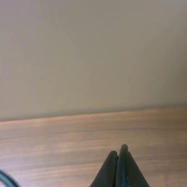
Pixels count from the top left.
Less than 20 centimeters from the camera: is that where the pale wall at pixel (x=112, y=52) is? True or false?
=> false
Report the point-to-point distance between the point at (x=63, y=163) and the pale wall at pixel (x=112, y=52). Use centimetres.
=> 40.3
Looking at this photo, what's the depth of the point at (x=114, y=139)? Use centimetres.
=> 62.9
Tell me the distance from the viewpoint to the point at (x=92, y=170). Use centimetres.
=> 55.2
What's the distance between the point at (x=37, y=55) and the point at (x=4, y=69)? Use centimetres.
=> 13.4
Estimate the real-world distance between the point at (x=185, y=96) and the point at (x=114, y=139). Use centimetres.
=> 34.7
